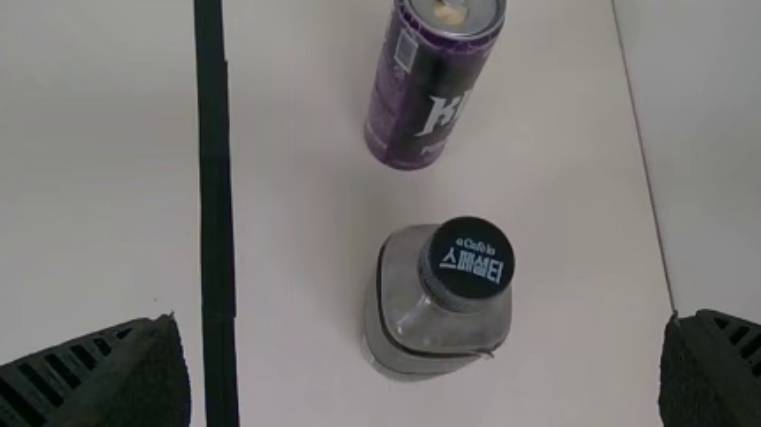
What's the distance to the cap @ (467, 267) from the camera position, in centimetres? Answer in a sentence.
Measured from the camera, the cap @ (467, 267) is 29.6 centimetres away.
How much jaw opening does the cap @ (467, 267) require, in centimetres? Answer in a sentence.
From the image, the width of the cap @ (467, 267) is estimated at 4.1 centimetres.
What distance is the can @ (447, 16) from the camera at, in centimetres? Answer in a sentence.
The z-distance from the camera to the can @ (447, 16) is 34.6 centimetres.
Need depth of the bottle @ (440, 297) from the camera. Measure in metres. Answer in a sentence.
The bottle @ (440, 297) is at a depth of 0.299 metres.
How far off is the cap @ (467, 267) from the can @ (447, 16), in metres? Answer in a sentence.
The vector from the can @ (447, 16) to the cap @ (467, 267) has a length of 0.137 metres.
